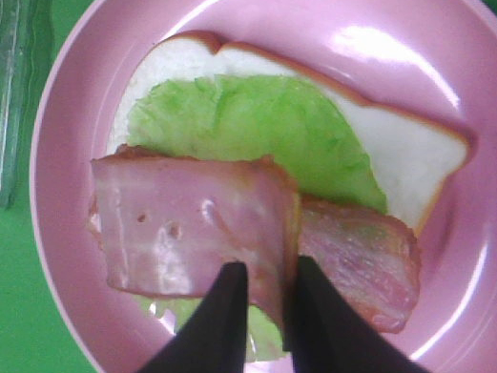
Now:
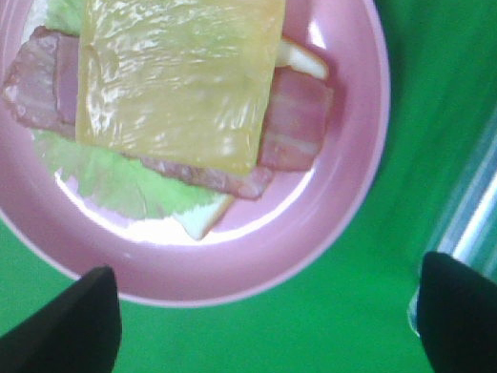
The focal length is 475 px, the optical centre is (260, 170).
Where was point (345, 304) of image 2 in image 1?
out of view
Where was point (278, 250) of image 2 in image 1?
out of view
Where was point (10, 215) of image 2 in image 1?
[104, 360]
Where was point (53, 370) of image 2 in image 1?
on the gripper
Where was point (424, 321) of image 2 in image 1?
on the gripper
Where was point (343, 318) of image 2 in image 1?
out of view
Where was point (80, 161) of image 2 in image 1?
hidden
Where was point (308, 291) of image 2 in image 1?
out of view
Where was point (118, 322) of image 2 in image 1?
on the gripper
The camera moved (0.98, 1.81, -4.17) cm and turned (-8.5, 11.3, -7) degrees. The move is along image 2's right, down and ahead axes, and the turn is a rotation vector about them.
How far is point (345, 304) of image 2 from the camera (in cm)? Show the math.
In image 1: out of view, so can't triangulate
Depth by eye ≈ 25.7 cm
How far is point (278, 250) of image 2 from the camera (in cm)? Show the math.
In image 1: out of view, so can't triangulate
Depth by eye ≈ 23.9 cm
